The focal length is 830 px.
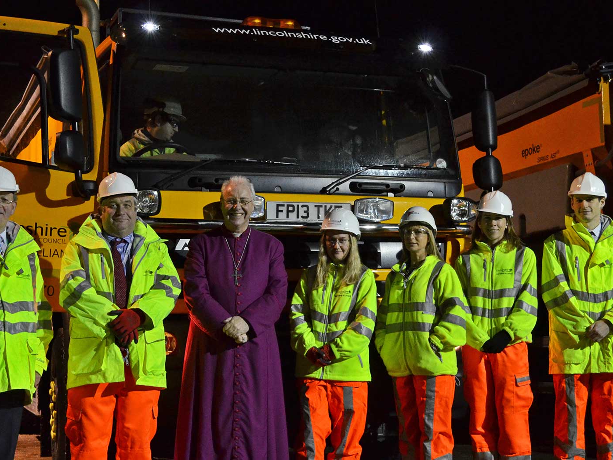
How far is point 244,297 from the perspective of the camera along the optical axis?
4566mm

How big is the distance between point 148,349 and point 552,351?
8.14ft

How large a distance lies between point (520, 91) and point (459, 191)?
7.66 feet

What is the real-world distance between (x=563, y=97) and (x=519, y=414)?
3001mm

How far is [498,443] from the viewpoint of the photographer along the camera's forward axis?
4.95m

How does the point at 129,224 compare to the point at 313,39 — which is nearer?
the point at 129,224

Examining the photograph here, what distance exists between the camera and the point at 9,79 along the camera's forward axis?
16.3 ft

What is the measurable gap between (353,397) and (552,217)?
2849mm

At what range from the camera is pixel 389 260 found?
534 centimetres

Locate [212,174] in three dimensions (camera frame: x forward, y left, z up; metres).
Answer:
(4.97, 0.57, 0.33)

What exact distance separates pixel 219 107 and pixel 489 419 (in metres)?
2.53

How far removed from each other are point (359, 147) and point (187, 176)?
47.9 inches

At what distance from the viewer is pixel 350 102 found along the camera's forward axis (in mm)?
5594

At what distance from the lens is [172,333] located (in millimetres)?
4825

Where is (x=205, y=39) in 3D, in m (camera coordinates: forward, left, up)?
(5.26, 0.64, 1.21)

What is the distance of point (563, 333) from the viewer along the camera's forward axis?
197 inches

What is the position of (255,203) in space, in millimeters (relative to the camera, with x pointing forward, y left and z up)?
(4965, 309, 157)

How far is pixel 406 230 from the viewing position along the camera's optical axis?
498 centimetres

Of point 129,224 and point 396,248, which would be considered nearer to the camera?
point 129,224

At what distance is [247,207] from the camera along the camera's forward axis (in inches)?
180
